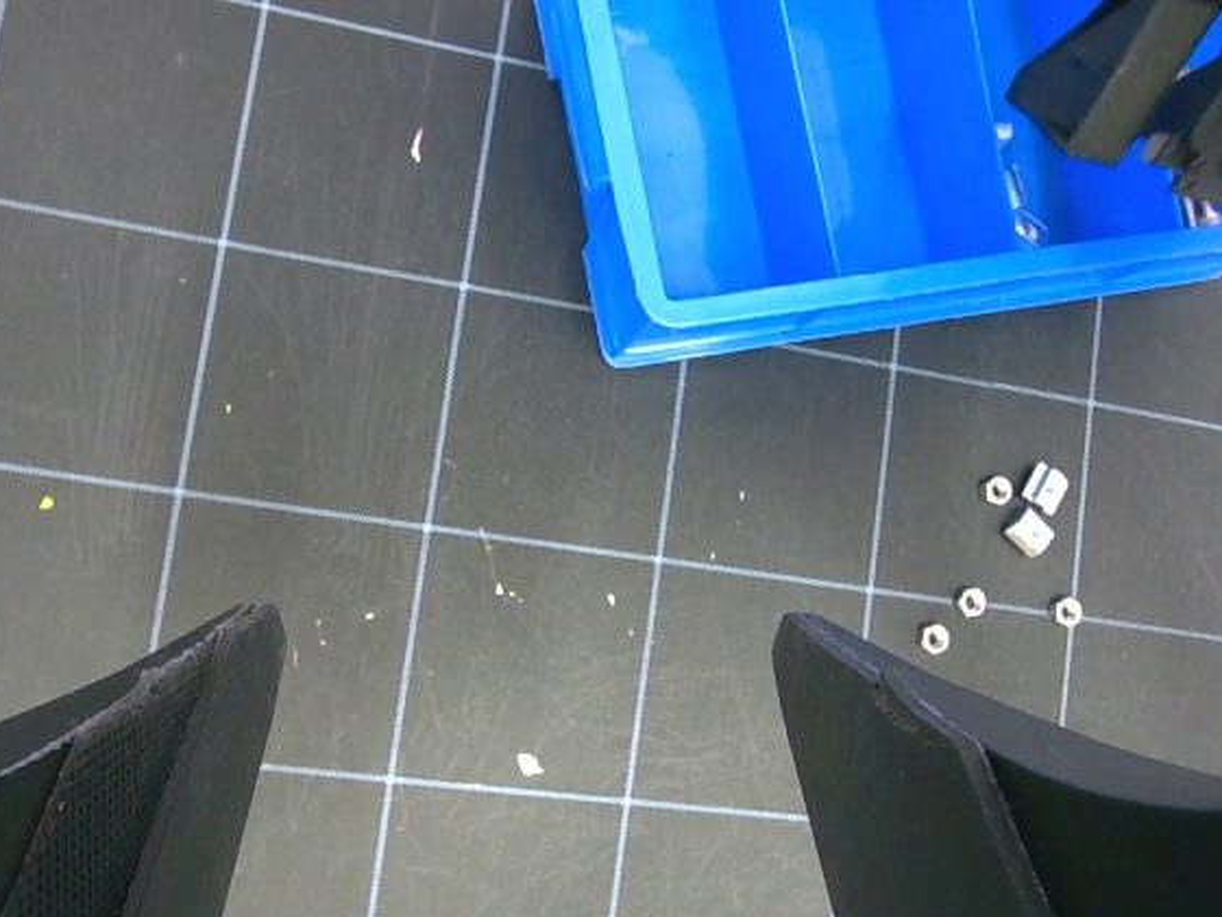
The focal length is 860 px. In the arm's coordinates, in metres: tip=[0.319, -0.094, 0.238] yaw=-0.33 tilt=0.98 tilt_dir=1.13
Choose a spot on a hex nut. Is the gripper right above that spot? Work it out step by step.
Hex nut: pixel (996, 491)
Spot straight below the gripper: (450, 619)
Offset right in the picture ≈ 0.265 m
Offset up in the picture ≈ 0.062 m
Picture right, in the arm's axes = (cos(yaw), sin(yaw)) = (cos(-0.33), sin(-0.33)) = (0.946, -0.324)
Picture up, in the arm's axes = (-sin(yaw), cos(yaw)) = (0.324, 0.946)
Move = offset right · picture right + offset up · picture up = 0.265 · (0.946, -0.324) + 0.062 · (0.324, 0.946) = (0.271, -0.027) m
Goal = tip + move = (0.319, -0.094) + (0.271, -0.027) = (0.590, -0.121) m
Length of the move = √(0.271² + (-0.027)²) = 0.272 m
Lined up (within 0.02 m)? 0.272 ≥ 0.02, so no
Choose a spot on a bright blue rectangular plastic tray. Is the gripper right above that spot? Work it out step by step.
Bright blue rectangular plastic tray: pixel (793, 162)
Spot straight below the gripper: (450, 619)
Offset right in the picture ≈ 0.139 m
Offset up in the picture ≈ 0.191 m
Picture right, in the arm's axes = (cos(yaw), sin(yaw)) = (cos(-0.33), sin(-0.33)) = (0.946, -0.324)
Picture up, in the arm's axes = (-sin(yaw), cos(yaw)) = (0.324, 0.946)
Move = offset right · picture right + offset up · picture up = 0.139 · (0.946, -0.324) + 0.191 · (0.324, 0.946) = (0.193, 0.136) m
Goal = tip + move = (0.319, -0.094) + (0.193, 0.136) = (0.512, 0.042) m
Length of the move = √(0.193² + 0.136²) = 0.236 m
Lined up (within 0.02 m)? 0.236 ≥ 0.02, so no
